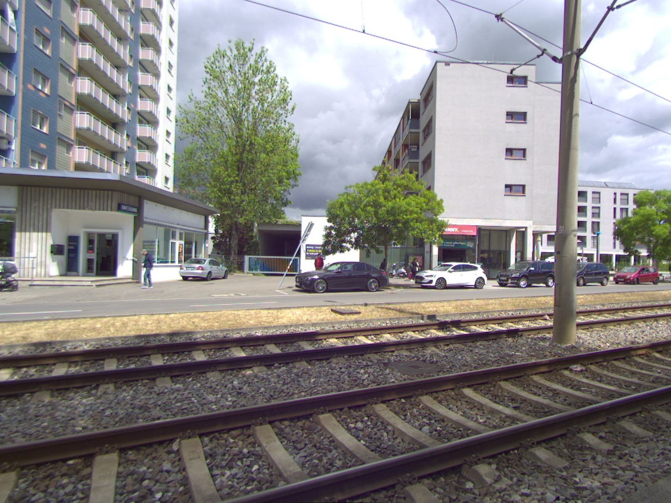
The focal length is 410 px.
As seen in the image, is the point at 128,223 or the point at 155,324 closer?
the point at 155,324

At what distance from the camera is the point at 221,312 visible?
9544 millimetres

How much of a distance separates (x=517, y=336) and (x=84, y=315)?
29.3 feet

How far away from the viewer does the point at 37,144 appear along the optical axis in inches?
1179

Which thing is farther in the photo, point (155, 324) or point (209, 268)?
point (209, 268)

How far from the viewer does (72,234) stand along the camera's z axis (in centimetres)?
2121

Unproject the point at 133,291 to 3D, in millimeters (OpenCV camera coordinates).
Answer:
(-7937, 1512, 16343)

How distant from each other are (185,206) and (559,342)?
25213 mm

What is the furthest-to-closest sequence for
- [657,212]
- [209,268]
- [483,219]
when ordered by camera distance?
[657,212] → [483,219] → [209,268]

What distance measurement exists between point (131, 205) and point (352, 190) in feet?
37.3

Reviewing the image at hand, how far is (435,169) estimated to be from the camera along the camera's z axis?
3249cm

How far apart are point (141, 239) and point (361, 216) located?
1192 centimetres

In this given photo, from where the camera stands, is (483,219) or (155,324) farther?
(483,219)

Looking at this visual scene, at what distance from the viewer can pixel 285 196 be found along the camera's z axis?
190 feet

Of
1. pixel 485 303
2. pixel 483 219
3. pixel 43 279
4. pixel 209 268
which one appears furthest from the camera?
pixel 483 219

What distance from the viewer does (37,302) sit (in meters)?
12.6

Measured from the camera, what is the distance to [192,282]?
2055 centimetres

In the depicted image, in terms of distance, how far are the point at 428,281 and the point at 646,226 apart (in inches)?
1005

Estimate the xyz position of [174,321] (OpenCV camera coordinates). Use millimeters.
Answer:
(-3210, 1346, 8275)

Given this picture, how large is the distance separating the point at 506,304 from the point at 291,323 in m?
6.92

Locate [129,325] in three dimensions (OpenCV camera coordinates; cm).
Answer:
(-392, 136, 792)

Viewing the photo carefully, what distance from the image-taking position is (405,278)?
91.6 ft

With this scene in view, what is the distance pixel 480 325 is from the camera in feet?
28.1
